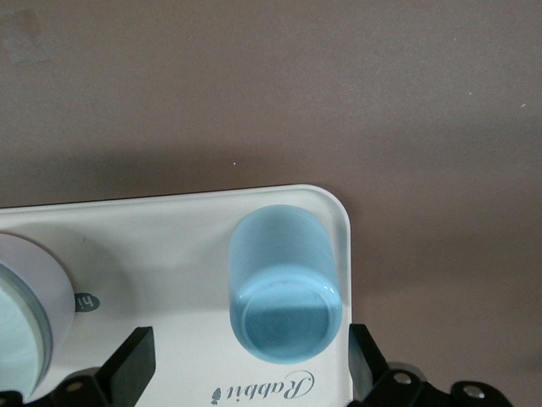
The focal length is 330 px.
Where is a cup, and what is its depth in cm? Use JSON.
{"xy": [284, 294], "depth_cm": 15.4}
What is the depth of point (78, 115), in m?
0.21
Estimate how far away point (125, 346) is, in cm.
12.9
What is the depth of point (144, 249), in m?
0.23
